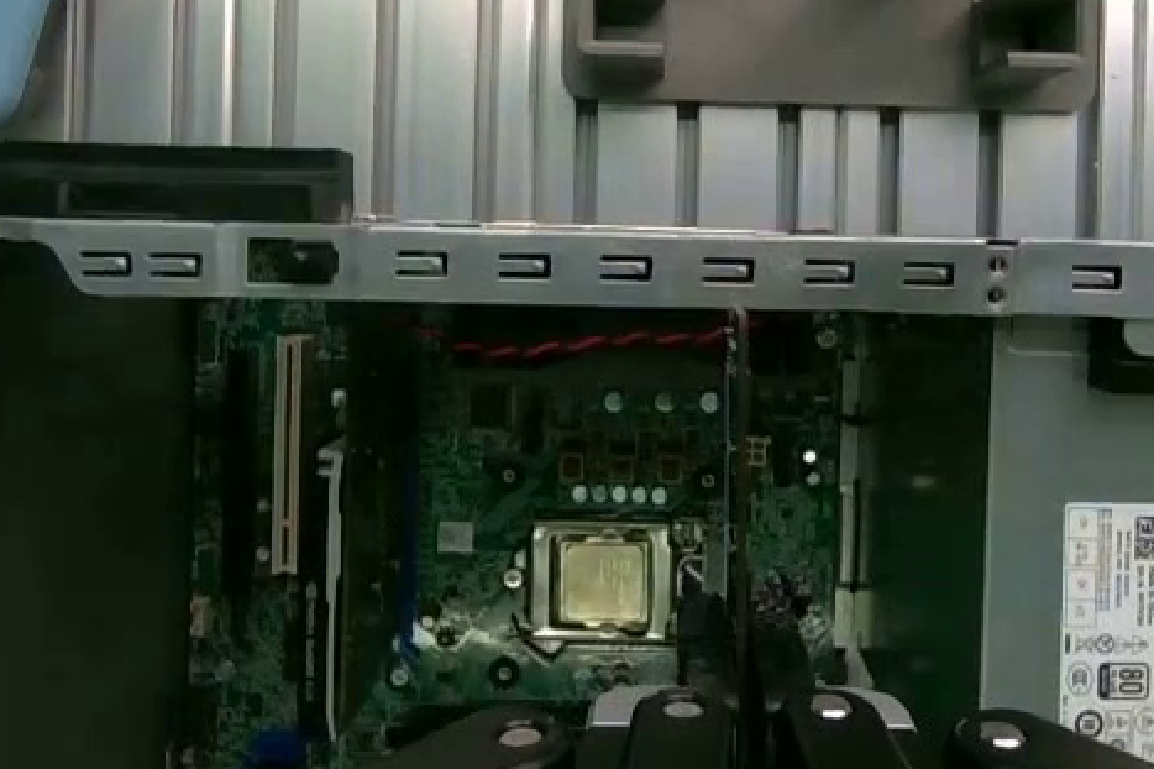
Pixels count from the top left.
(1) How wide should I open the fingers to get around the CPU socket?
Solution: 5.3 cm
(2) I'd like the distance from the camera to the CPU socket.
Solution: 36.4 cm
